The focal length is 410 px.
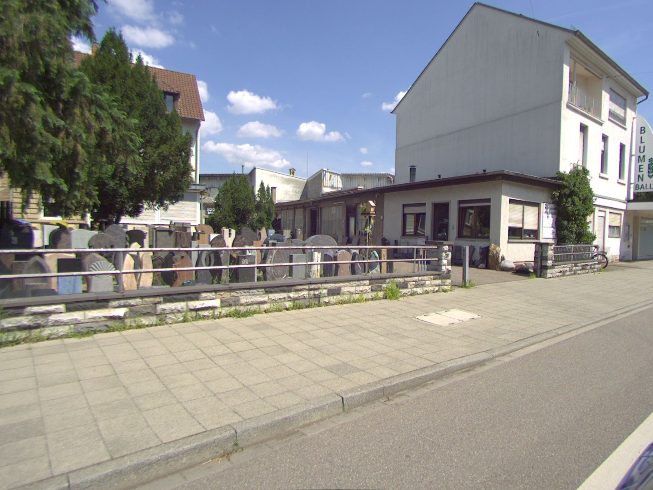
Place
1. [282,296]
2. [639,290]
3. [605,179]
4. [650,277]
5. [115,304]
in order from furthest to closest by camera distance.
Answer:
[605,179], [650,277], [639,290], [282,296], [115,304]

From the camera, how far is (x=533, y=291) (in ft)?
33.1

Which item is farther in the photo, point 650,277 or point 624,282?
point 650,277

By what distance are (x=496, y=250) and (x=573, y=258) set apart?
2830mm

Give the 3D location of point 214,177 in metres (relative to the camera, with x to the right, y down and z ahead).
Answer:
(-12.66, -7.44, 46.51)

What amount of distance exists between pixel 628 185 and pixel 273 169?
1231 inches

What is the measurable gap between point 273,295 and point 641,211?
28130 millimetres

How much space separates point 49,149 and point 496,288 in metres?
10.2

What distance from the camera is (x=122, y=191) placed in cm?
1503

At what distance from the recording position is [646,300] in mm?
9567

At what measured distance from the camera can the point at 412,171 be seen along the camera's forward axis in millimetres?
24014

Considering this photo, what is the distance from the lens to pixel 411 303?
25.6ft

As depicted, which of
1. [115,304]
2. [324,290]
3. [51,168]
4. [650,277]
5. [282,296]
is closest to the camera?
[115,304]

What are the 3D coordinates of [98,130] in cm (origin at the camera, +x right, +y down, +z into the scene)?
(-467, -227, 843)

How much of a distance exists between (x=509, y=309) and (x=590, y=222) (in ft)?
47.0

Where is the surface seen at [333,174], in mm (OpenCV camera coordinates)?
(707, -6983, 41957)

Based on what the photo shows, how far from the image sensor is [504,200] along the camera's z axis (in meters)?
14.8

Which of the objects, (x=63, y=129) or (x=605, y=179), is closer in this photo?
(x=63, y=129)

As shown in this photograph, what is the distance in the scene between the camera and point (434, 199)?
17712 millimetres

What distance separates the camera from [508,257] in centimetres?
1513

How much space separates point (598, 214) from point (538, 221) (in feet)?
21.2

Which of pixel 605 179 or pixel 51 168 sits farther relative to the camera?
pixel 605 179

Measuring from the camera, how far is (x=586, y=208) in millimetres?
18022
